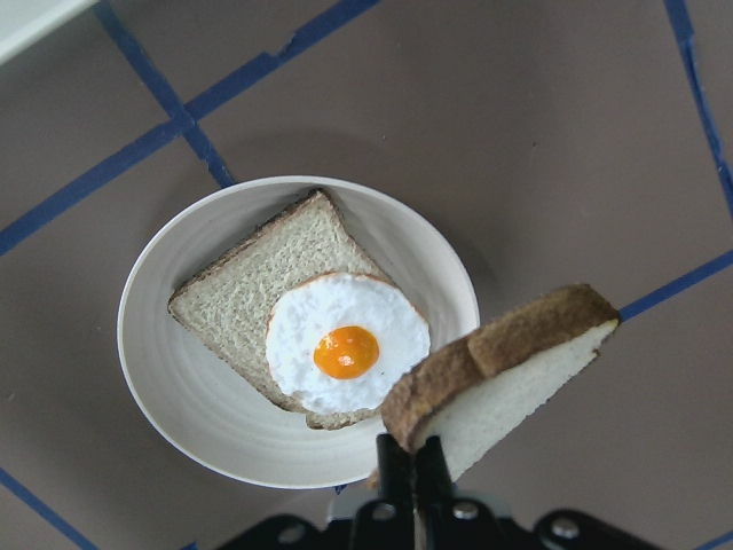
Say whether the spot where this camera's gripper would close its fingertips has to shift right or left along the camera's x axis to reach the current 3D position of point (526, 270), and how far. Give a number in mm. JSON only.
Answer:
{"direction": "right", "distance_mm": 82}

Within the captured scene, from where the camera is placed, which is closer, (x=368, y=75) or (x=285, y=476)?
(x=368, y=75)

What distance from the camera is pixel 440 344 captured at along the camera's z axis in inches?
12.36

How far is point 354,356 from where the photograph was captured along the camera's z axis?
290 mm

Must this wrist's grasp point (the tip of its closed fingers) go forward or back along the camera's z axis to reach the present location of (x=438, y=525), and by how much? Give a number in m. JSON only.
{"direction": "back", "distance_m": 0.050}

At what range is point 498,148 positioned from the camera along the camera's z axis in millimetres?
288

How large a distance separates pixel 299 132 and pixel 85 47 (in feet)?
0.352

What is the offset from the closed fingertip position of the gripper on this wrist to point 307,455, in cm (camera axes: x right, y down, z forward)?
(-5.1, 5.6, 17.7)

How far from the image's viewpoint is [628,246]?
1.043ft

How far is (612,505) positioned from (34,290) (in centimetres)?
41.8

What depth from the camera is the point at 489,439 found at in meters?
0.192

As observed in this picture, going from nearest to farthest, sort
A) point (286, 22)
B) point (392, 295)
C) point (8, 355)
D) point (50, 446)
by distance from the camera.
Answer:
1. point (286, 22)
2. point (392, 295)
3. point (8, 355)
4. point (50, 446)

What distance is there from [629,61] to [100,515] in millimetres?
429

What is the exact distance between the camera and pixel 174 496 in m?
0.360

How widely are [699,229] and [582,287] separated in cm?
20.6

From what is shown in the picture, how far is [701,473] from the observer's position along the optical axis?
1.299 feet

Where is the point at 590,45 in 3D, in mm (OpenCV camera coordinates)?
(113, -118, 272)

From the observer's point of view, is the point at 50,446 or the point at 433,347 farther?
the point at 50,446

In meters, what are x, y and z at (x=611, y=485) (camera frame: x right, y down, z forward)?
(0.178, 0.155, 0.392)

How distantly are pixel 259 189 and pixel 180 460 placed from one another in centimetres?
19.9

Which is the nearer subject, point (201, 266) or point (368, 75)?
point (368, 75)

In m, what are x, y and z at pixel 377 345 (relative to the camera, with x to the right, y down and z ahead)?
(0.005, 0.039, 0.292)

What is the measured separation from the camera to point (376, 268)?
0.287m

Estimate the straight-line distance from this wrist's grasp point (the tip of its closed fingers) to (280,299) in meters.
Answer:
0.145

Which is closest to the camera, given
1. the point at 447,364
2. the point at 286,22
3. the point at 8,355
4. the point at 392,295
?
the point at 447,364

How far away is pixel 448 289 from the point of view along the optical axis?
0.965 feet

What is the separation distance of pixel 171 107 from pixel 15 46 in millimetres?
71
